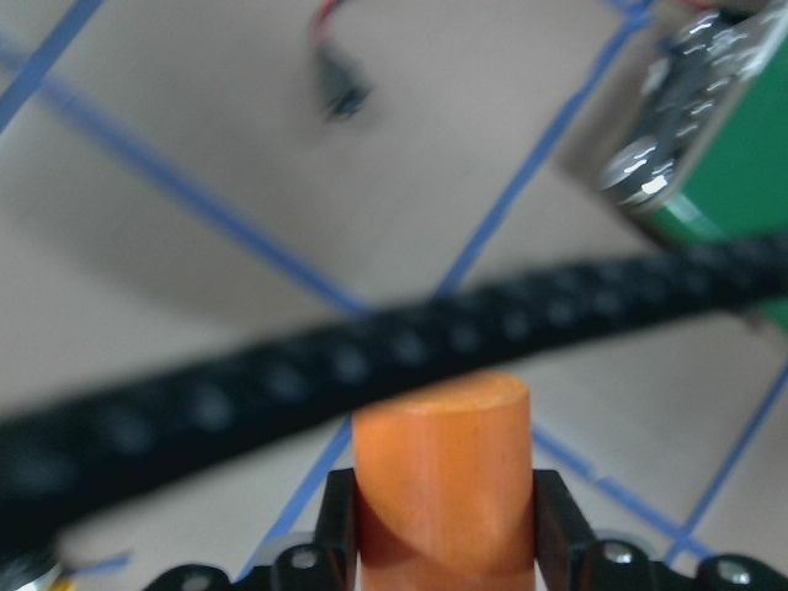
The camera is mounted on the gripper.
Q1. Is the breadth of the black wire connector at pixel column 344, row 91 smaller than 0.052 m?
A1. yep

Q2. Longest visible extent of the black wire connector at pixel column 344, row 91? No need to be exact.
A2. I make the black wire connector at pixel column 344, row 91 about 0.04 m.

